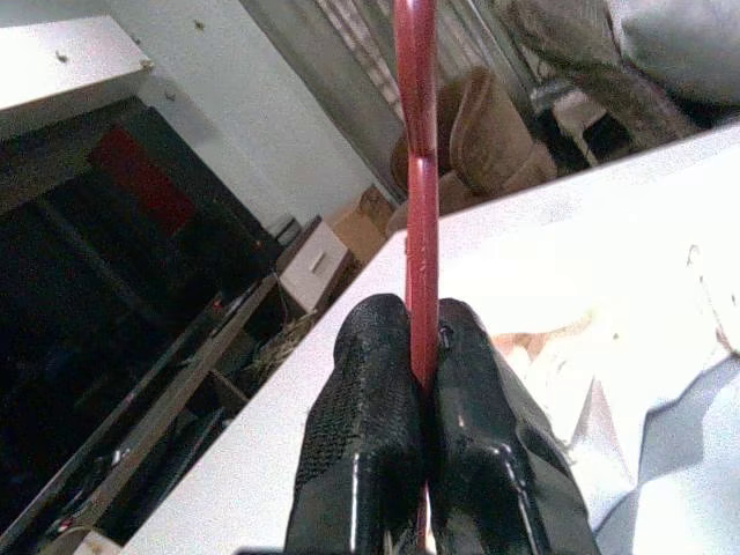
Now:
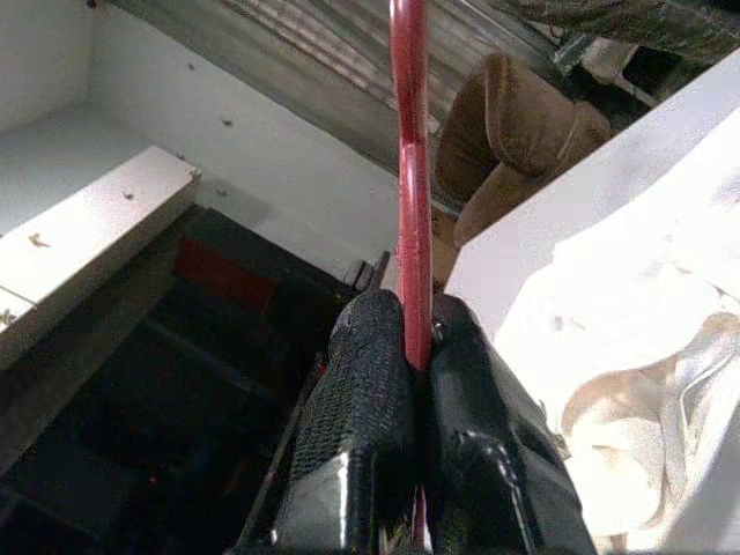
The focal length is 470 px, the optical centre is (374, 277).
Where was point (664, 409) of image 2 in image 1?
hidden
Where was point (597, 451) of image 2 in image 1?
hidden
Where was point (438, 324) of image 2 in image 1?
on the gripper
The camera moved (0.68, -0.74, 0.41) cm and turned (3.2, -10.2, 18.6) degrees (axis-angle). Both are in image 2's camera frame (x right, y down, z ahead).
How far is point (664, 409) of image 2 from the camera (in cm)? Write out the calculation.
In image 1: hidden, so can't triangulate
Depth ≈ 19.3 cm
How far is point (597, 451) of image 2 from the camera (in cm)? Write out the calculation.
In image 1: hidden, so can't triangulate
Depth ≈ 21.1 cm
